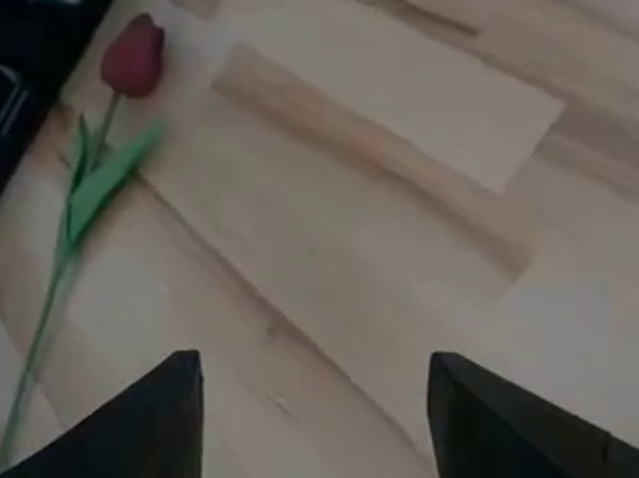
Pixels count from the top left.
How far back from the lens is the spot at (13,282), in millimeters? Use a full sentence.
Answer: Measured from the camera, the spot at (13,282) is 418 millimeters away.
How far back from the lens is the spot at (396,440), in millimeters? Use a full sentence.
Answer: Measured from the camera, the spot at (396,440) is 255 millimeters away.
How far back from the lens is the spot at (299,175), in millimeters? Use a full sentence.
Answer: Measured from the camera, the spot at (299,175) is 314 millimeters away.
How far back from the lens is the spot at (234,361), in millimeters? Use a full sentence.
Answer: Measured from the camera, the spot at (234,361) is 306 millimeters away.
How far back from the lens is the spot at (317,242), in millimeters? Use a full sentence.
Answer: Measured from the camera, the spot at (317,242) is 299 millimeters away.
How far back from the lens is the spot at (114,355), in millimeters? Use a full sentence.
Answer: Measured from the camera, the spot at (114,355) is 350 millimeters away.
